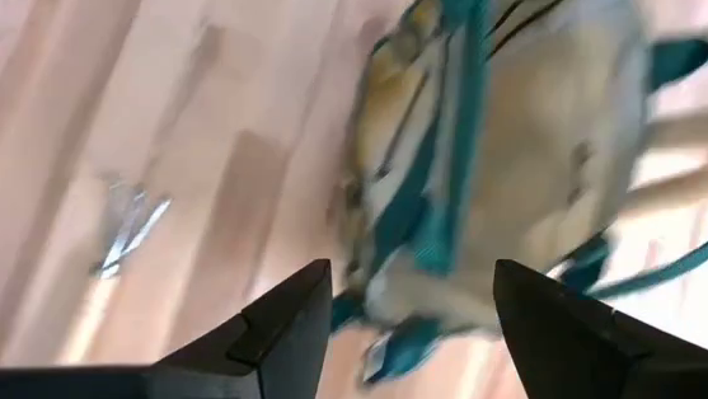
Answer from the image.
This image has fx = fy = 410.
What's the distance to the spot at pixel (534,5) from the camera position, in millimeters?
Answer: Around 185 mm.
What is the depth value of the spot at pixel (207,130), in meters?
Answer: Around 0.293 m.
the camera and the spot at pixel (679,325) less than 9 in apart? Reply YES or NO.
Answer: NO.
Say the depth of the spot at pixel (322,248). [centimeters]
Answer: Around 30.3 cm.
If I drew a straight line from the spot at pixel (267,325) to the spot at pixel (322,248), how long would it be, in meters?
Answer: Around 0.234 m.
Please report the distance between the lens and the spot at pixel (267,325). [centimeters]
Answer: Around 6.9 cm.
